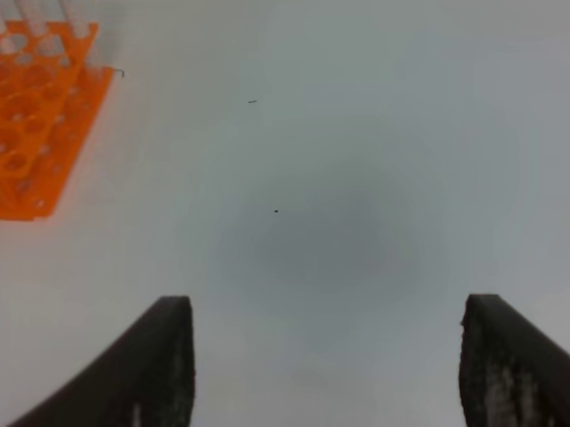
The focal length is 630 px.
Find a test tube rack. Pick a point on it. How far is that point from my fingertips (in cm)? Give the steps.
Where the fingertips would meet: pixel (320, 335), depth ≈ 12.0 cm
Test tube rack: pixel (35, 101), depth ≈ 46.1 cm
Ahead = object depth − fingertip depth = 46.1 − 12.0 = 34.1 cm
Right of the fingertips ≈ -19.8 cm
Down from the fingertips ≈ -8.5 cm
Distance = √(ahead² + right² + down²) = √(34.1² + (-19.8)² + (-8.5)²) = 40.3 cm
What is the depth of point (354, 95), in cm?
54.2
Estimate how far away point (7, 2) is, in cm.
63.1
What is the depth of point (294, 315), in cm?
40.7
